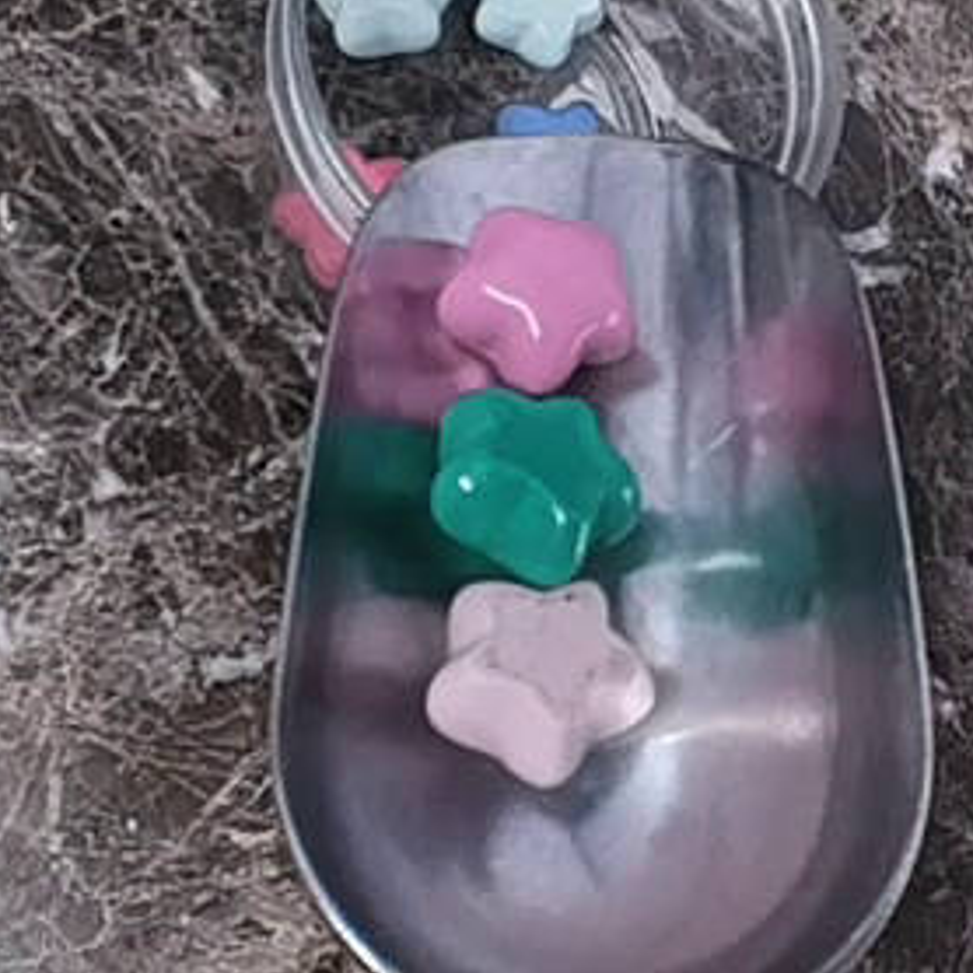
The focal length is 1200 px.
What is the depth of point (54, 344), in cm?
18.6
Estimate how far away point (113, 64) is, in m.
0.19
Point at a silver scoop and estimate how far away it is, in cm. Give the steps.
Location: (621, 922)
Opposite edges: (274, 738), (929, 738)
Size in the image = 929 - 274 = 655 px
Physical size ~ 5.6 cm
Depth = focal length * physical size / size in the image = 1200 * 5.6 / 655 = 10.3 cm
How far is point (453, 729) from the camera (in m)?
0.10
